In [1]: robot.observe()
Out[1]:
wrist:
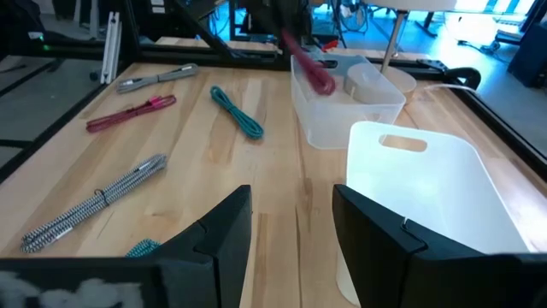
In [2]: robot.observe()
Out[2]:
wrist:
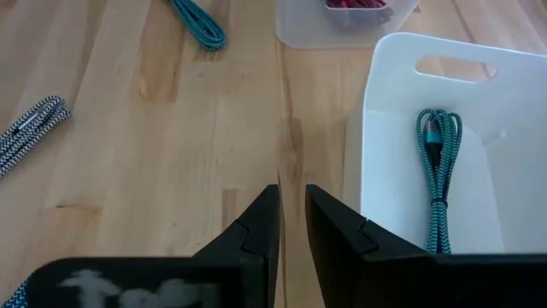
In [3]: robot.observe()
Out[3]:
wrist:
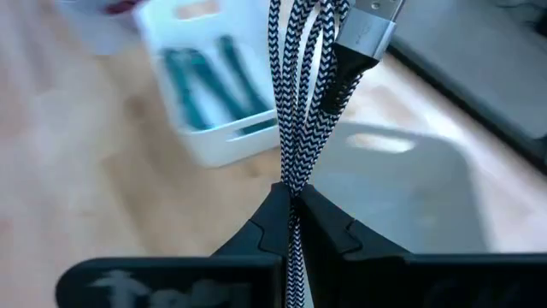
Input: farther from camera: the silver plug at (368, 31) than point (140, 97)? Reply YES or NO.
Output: NO
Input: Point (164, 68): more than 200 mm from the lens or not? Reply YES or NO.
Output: YES
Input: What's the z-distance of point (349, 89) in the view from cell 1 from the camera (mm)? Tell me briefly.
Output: About 532 mm from the camera.
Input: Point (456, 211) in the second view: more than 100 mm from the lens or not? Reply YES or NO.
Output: YES
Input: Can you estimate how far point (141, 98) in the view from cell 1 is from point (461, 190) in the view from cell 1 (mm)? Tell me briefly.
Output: Best guess: 520 mm.
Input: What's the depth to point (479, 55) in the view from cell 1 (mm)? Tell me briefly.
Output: Around 3429 mm.
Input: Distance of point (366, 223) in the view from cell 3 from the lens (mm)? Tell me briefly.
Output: 284 mm from the camera.
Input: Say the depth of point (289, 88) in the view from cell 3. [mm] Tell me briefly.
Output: Looks like 92 mm.
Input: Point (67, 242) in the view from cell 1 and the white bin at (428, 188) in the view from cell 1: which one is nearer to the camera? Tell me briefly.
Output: Looks like point (67, 242) in the view from cell 1.
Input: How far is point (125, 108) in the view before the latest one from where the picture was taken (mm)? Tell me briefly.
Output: It's about 242 mm away.
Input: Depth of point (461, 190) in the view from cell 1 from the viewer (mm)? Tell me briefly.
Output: Its depth is about 314 mm.
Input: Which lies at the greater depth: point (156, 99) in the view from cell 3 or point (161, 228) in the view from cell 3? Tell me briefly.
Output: Point (156, 99) in the view from cell 3 is the farther one.
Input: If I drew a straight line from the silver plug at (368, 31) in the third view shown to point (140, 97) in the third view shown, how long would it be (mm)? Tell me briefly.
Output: Roughly 327 mm in a straight line.
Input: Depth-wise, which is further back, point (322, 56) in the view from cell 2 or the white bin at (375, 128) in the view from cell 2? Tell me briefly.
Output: Probably point (322, 56) in the view from cell 2.
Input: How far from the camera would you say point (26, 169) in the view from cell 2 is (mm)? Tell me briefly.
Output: I'd estimate 213 mm.
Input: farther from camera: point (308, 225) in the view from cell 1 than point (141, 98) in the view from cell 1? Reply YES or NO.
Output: NO
